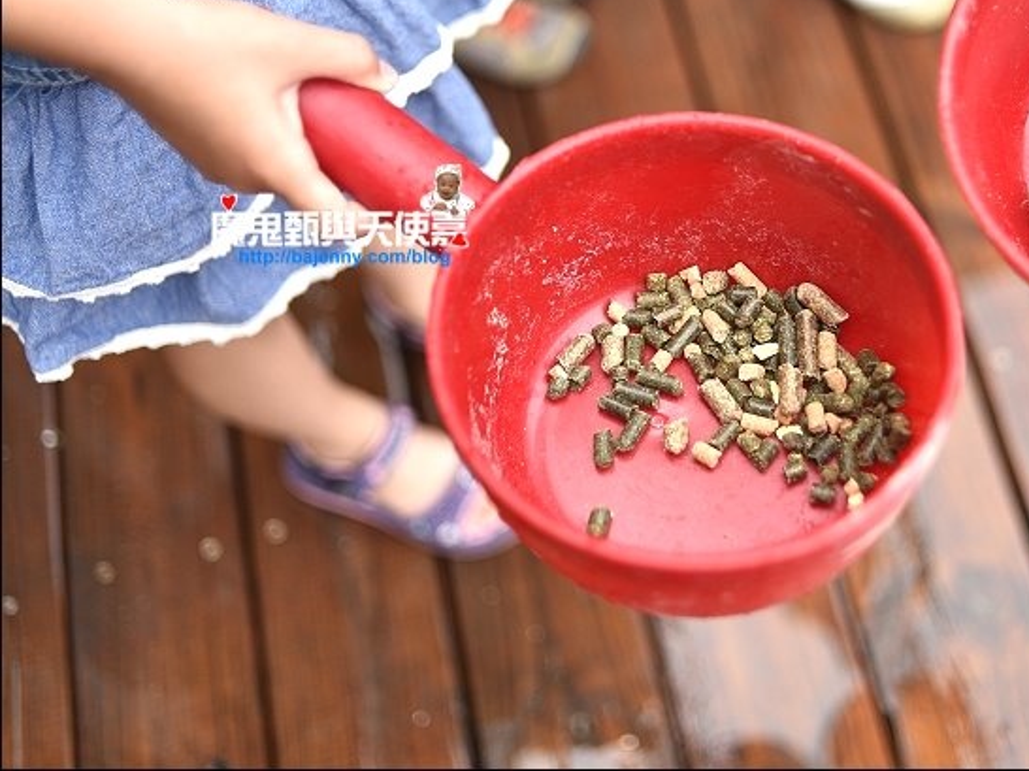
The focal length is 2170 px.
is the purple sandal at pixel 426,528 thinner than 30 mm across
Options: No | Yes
No
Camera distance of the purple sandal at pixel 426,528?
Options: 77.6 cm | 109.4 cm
109.4 cm
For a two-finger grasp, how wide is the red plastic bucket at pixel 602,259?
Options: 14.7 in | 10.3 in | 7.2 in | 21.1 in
7.2 in
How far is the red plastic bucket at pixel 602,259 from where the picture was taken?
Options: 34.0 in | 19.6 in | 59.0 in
34.0 in
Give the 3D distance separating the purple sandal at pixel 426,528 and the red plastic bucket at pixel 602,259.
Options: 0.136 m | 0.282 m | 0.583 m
0.282 m
